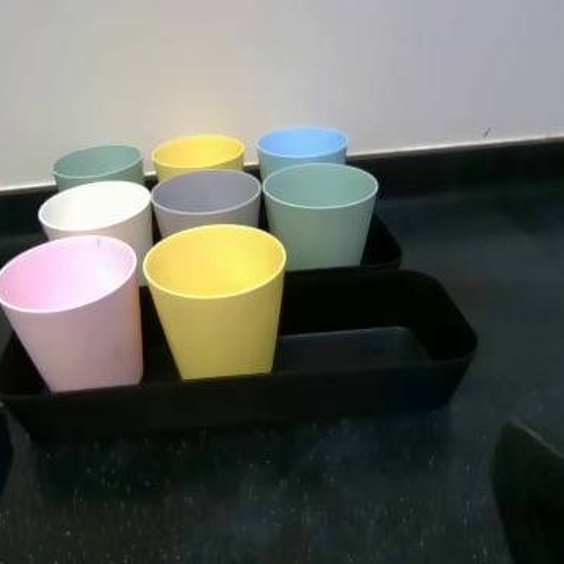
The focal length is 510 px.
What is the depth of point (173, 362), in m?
0.33
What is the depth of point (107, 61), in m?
0.43
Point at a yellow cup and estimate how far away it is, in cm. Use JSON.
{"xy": [215, 298], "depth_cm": 24.2}
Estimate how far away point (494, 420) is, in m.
0.27
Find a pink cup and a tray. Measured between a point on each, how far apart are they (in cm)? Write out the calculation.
Pink cup: pixel (72, 310), depth ≈ 24.8 cm
Tray: pixel (362, 368), depth ≈ 25.8 cm
Offset across the image ≈ 14.7 cm
Depth offset = 25.8 − 24.8 = 1.0 cm
Straight-line distance = √(offset across the image² + depth offset²) = √(14.7² + 1.0²) = 14.7 cm
